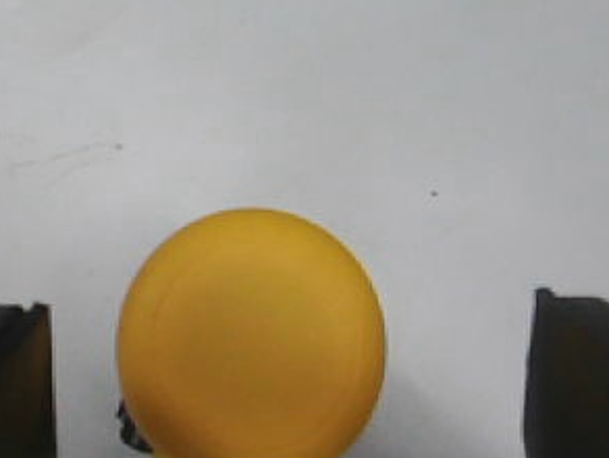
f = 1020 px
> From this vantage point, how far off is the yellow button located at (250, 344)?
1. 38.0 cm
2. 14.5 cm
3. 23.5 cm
2.
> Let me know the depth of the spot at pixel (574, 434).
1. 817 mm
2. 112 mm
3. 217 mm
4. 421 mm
2.
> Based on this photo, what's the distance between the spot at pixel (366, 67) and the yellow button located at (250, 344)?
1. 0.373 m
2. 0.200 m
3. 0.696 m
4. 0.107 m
4.
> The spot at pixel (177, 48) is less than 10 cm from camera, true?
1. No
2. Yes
1.
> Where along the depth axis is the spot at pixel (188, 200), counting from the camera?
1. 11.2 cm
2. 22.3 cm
2.
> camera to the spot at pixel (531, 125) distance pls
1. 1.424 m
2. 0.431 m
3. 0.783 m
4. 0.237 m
4.
